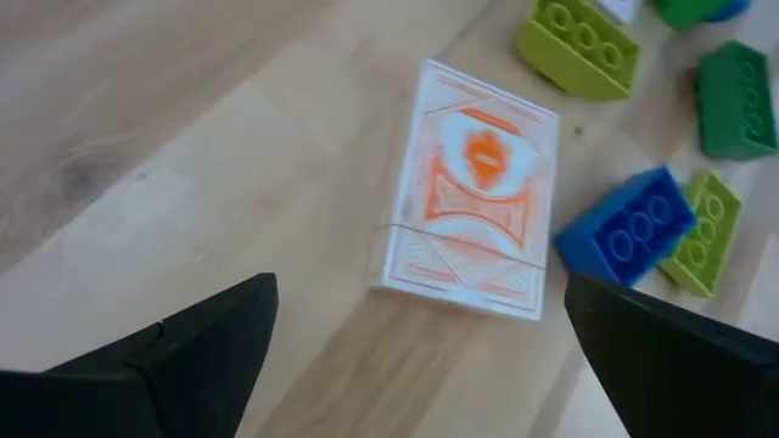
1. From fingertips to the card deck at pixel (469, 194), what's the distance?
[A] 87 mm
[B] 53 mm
[B]
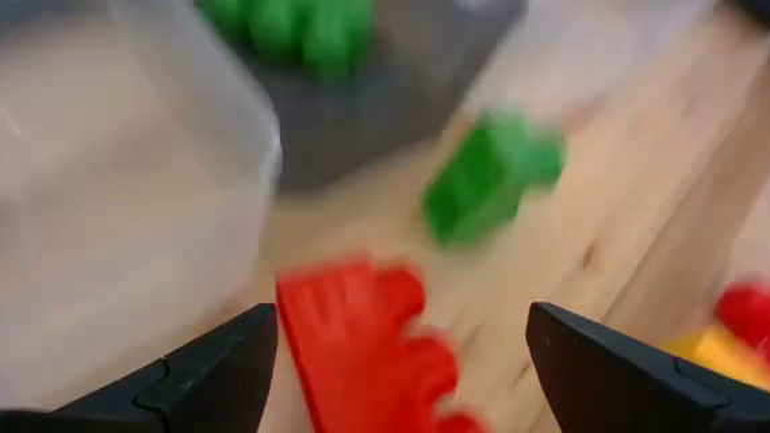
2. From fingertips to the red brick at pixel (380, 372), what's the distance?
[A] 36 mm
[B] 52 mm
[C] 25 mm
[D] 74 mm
[B]
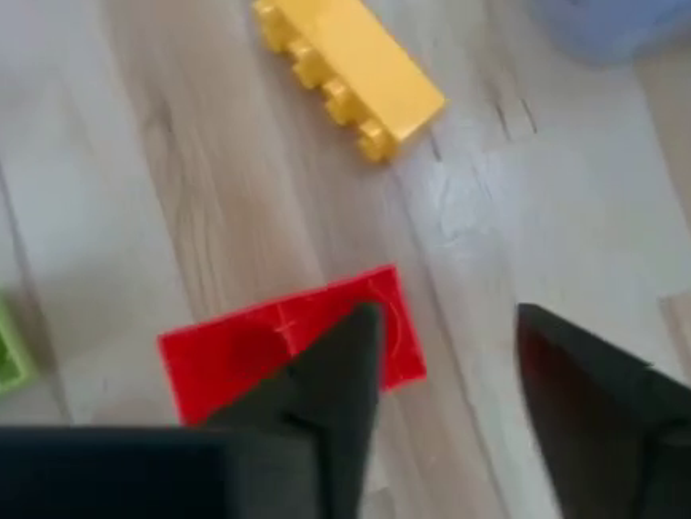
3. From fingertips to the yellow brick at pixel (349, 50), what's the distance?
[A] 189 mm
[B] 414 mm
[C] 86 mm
[C]
